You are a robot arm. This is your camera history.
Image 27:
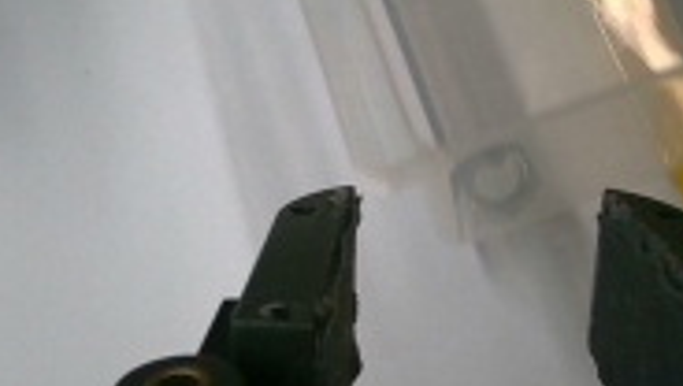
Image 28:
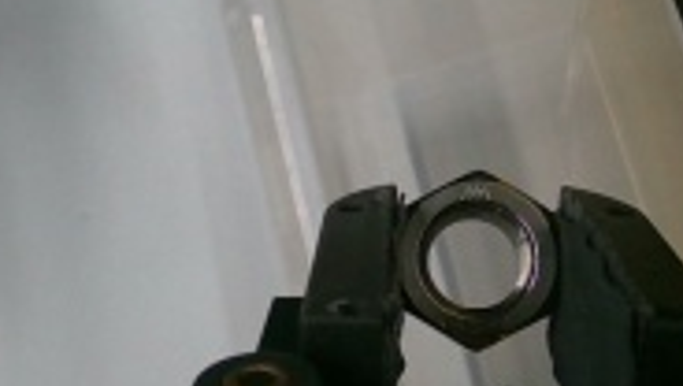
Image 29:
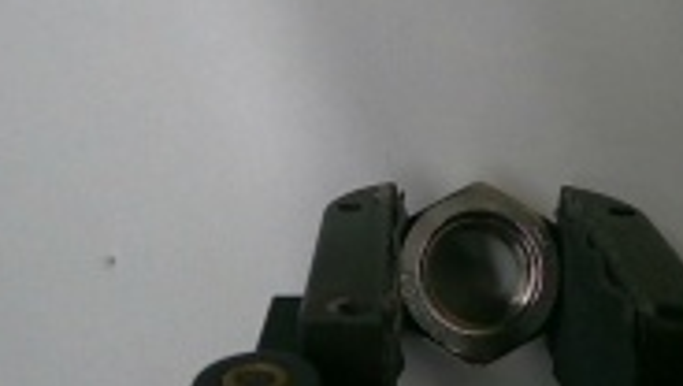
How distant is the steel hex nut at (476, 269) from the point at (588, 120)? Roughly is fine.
about 3 cm
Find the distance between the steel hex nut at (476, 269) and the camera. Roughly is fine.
about 9 cm
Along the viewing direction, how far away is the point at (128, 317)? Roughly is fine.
about 12 cm
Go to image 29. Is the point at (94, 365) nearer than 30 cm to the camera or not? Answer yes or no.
yes
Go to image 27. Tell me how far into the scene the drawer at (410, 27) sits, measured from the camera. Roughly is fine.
about 27 cm
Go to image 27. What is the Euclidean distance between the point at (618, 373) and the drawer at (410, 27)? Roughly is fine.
about 19 cm
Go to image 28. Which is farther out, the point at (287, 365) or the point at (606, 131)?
the point at (606, 131)
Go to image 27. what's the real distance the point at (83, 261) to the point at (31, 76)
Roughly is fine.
about 7 cm
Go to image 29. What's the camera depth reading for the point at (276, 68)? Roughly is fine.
about 12 cm
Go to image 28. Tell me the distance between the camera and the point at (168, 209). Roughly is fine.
about 26 cm
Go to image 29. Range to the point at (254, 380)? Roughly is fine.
about 7 cm
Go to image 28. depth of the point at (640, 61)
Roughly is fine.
about 16 cm
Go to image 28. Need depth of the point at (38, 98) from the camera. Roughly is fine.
about 27 cm
